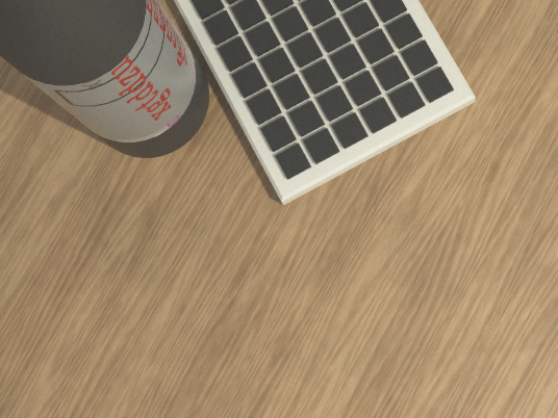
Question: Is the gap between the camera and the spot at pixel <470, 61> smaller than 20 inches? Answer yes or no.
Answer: No

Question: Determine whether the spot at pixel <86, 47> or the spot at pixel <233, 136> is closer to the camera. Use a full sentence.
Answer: The spot at pixel <86, 47> and the spot at pixel <233, 136> differ in depth, and the closer of them is the spot at pixel <86, 47>.

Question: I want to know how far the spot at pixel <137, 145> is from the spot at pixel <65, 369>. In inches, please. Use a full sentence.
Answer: The real-world distance between the spot at pixel <137, 145> and the spot at pixel <65, 369> is approximately 5.6 inches.

